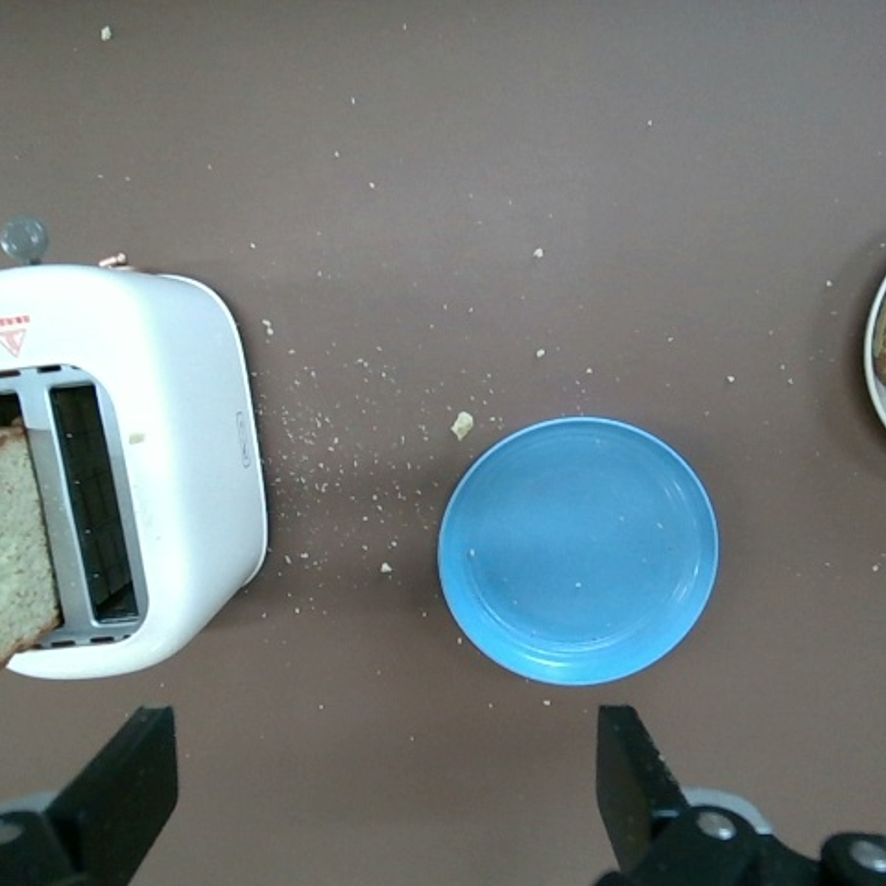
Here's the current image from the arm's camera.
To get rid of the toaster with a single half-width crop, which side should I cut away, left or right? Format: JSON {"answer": "left"}
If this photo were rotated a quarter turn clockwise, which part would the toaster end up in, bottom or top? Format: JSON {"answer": "top"}
